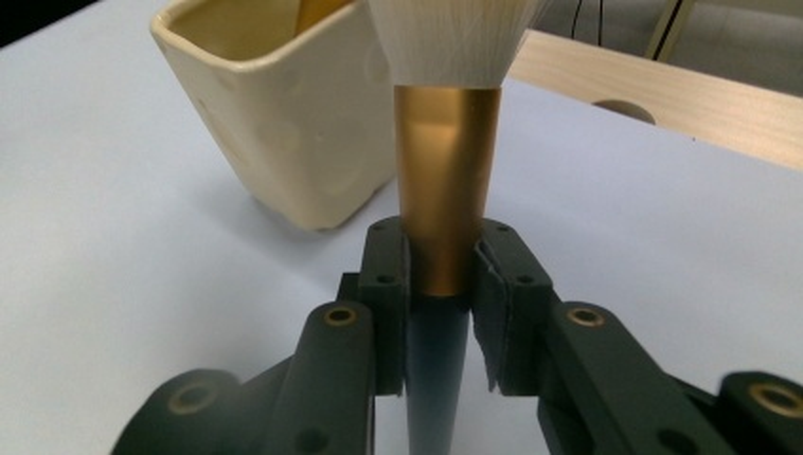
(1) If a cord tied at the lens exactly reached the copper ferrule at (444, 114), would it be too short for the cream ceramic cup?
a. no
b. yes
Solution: b
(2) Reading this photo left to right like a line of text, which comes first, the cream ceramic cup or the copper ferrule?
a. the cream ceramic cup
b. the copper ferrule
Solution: a
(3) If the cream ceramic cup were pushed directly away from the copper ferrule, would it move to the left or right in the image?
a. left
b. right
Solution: a
